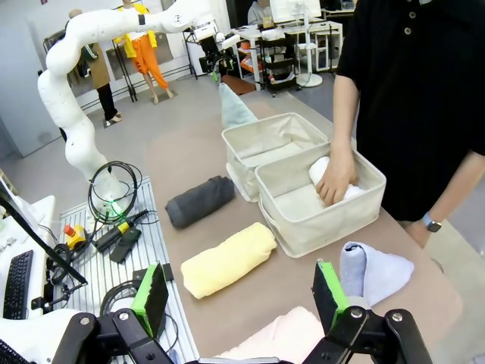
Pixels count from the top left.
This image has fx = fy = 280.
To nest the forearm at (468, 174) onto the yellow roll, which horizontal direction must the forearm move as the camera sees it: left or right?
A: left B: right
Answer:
A
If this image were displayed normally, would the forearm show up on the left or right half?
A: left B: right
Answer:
B
